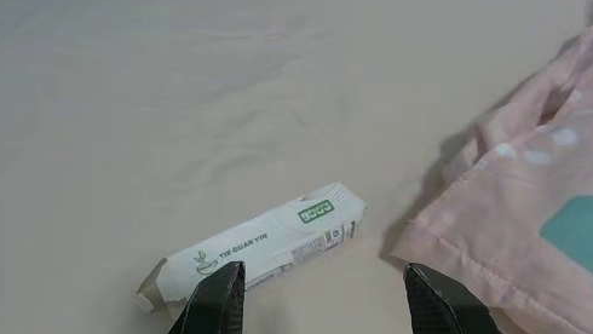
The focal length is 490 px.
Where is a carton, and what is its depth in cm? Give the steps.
Location: (255, 248)
Opposite edges: (141, 303), (363, 202)
Size in pixels = √((363 - 141)² + (303 - 202)²) = 244 px
Physical size ≈ 16.5 cm
Distance = focal length × physical size / size in pixels = 490 × 16.5 / 244 = 33.1 cm
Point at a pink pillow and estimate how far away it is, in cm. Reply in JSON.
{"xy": [577, 206], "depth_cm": 28.2}
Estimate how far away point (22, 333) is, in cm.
33.1
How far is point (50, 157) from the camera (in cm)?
40.4
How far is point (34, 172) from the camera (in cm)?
39.6
